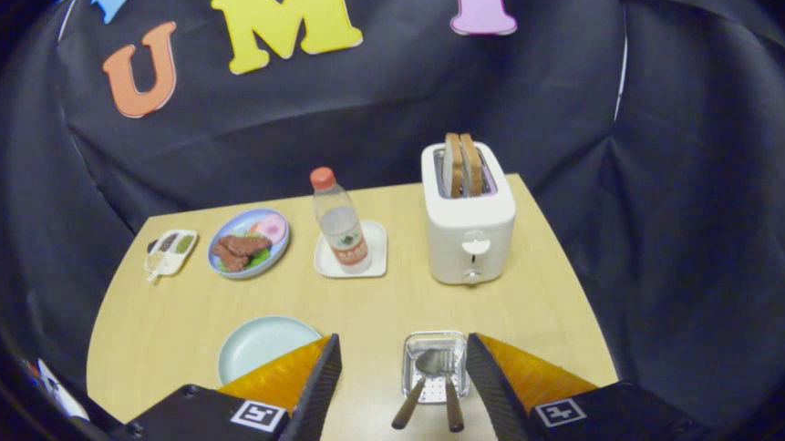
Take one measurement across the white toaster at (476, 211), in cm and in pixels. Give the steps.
Real span: about 11.1 cm
Edge pixels: (427, 216), (515, 208)
Span in the image = sqrt((515 - 427)^2 + (216 - 208)^2) = 88 px
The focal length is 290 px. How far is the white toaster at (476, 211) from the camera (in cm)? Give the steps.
Depth = focal length * real span / span in the image = 290 * 11.1 / 88 = 36.6 cm
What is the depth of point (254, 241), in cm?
54.1
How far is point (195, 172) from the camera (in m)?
0.723
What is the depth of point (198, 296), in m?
0.465
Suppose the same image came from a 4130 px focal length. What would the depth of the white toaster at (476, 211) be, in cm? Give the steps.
Depth = focal length * real span / span in the image = 4130 * 11.1 / 88 = 520.9 cm
